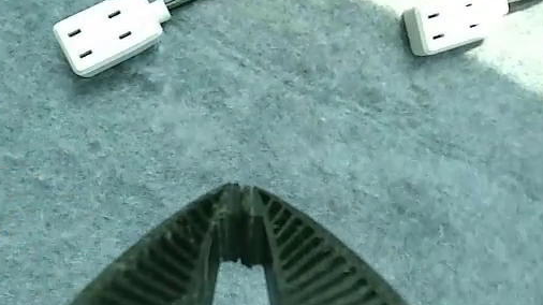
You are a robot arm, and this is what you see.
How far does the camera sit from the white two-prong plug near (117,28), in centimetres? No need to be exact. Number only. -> 25
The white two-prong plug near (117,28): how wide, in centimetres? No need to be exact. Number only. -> 3
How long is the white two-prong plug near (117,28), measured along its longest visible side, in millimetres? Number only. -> 57
